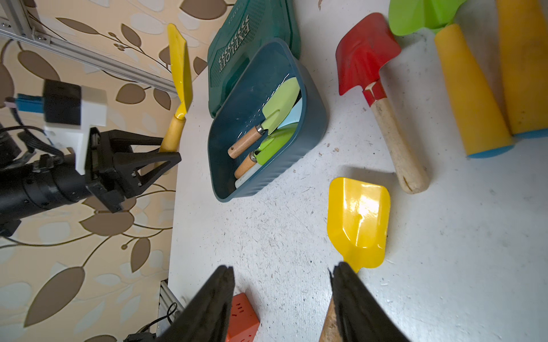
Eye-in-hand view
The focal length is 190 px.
Query: Which way should the wooden handle at (413, 179) be pushed to move it toward the nearest side edge of the photo, right or left?
Result: right
Query: Would nudging the blade at (368, 46) a little to the left in the camera's view make the gap between the blade at (368, 46) and the gripper larger or smaller?
Result: smaller
Query: If the gripper and the wooden handle at (413, 179) were listed in the camera's left-to-right order, would the wooden handle at (413, 179) come first?
Result: no
Query: Which side should I shove the blade at (368, 46) from, left or right, so it slides out of the frame across the closer side edge?
Result: left
Query: Which side of the photo, top or bottom, should a crop start from so that the wooden handle at (413, 179) disappears before the blade at (368, 46)?
Result: bottom
Query: Sliding a ruler held flat across the picture from its bottom edge upward, which of the wooden handle at (413, 179) or the blade at (368, 46) does the ruler reach first?
Result: the wooden handle
